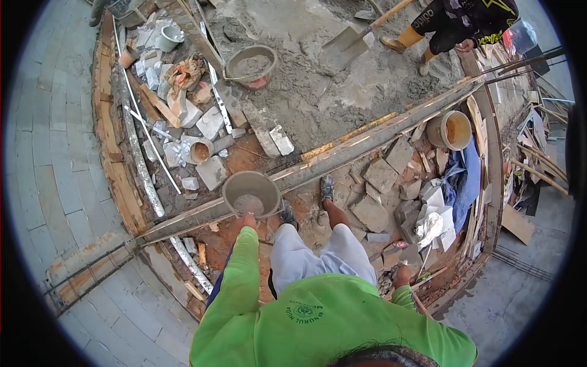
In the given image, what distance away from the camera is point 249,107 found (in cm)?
112.0

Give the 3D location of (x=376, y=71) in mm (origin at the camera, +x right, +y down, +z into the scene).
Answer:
(688, -686, 1338)

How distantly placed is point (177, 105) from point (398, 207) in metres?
1.898

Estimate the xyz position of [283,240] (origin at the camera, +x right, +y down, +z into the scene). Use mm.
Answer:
(-41, 348, 704)

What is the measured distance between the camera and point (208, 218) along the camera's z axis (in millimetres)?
1045

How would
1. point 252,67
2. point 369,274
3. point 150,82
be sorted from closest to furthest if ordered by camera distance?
1. point 369,274
2. point 252,67
3. point 150,82

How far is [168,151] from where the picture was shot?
1.266m

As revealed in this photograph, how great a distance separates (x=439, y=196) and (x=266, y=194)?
136.8cm

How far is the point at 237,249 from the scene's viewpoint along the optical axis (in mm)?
467

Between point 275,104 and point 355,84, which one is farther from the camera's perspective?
point 355,84

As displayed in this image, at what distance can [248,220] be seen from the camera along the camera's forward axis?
62.2 cm

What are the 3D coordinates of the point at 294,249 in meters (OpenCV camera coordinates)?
(0.003, 0.361, 0.652)

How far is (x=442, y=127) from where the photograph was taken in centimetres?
103.6

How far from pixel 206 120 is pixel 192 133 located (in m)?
0.195

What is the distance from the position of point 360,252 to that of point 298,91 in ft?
3.529

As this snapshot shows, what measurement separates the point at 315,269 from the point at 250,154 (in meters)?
0.920

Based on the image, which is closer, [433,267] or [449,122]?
[449,122]

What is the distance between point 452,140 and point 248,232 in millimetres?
1712

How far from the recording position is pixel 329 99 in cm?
128.1

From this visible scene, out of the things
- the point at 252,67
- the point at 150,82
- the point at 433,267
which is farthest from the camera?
the point at 433,267

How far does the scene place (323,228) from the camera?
128.8 centimetres

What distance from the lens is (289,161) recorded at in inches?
49.63

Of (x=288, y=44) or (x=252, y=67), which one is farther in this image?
(x=288, y=44)
